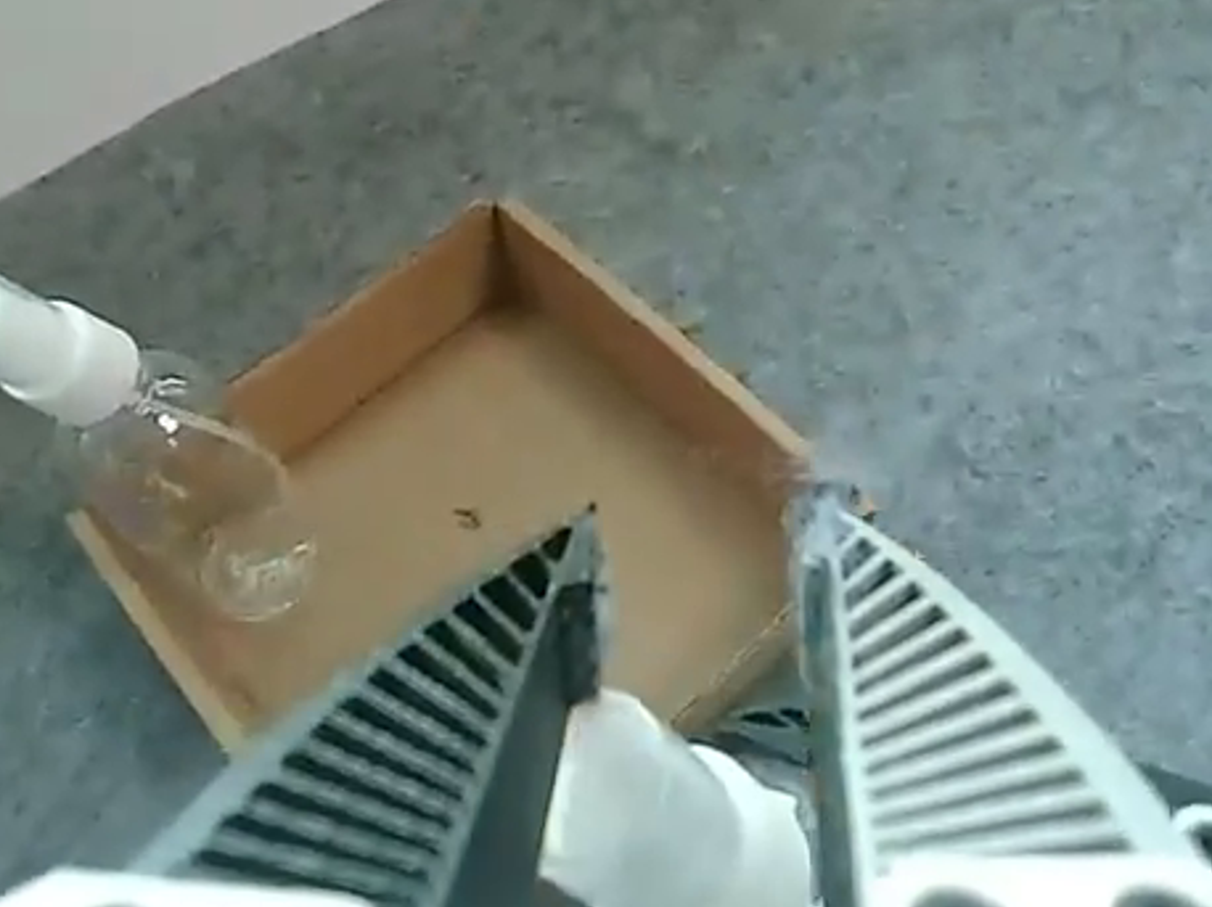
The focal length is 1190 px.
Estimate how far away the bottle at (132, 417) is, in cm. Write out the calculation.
True size ≈ 3.6 cm
Endpoints: (78, 473), (189, 360)
Size in the image = √((189 − 78)² + (473 − 360)²) = 158 px
Depth = focal length × true size ÷ size in the image = 1190 × 3.6 ÷ 158 = 27.1 cm
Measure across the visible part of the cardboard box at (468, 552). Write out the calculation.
True size ≈ 15.5 cm
Endpoints: (217, 738), (717, 369)
Size in the image = √((717 − 217)² + (738 − 369)²) = 621 px
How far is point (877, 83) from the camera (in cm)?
43.4
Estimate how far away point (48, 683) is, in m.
0.338
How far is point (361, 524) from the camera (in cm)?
35.4
